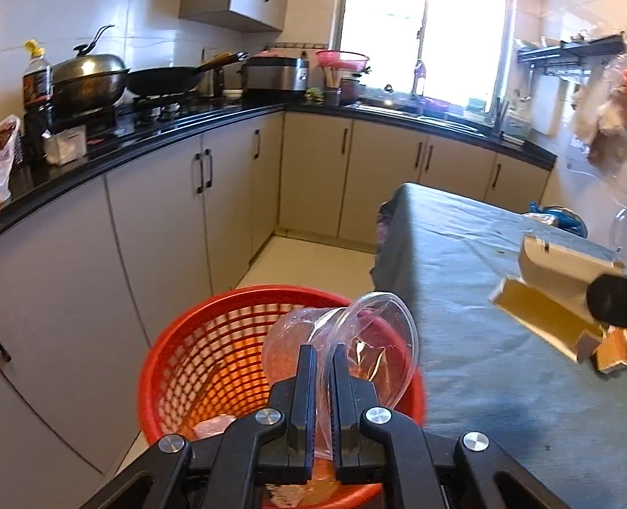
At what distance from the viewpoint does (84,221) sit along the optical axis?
48.8 centimetres

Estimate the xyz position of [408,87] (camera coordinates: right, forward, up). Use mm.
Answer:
(603, 1763, 1097)

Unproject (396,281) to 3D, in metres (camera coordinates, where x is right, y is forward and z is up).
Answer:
(0.114, 0.420, -0.037)

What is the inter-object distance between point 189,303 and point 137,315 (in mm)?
287

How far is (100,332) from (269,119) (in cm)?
113.1

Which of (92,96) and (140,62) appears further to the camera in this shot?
(140,62)

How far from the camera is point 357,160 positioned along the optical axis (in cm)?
151.9

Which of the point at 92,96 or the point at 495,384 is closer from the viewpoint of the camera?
the point at 495,384

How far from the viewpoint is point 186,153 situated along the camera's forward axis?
79.3 cm

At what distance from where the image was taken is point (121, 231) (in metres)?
0.609

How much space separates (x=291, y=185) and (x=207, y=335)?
1.483 m

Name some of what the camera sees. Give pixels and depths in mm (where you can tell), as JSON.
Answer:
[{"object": "table", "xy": [502, 382], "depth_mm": 212}, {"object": "window", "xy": [421, 31]}, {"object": "red mesh basket", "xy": [203, 356]}]

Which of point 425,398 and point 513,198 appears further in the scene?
point 513,198

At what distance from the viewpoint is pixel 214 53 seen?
152.6 centimetres

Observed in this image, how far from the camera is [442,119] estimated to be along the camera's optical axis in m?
1.678

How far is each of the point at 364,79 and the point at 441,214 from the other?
1614 mm

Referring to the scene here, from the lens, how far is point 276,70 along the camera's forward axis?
4.443 feet

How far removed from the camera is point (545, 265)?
0.096 meters
